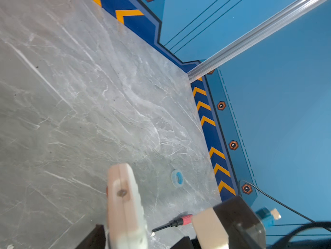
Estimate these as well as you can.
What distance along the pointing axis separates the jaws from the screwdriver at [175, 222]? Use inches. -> About 9.0 inches
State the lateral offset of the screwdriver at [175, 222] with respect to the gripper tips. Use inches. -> Right by 0.8 inches
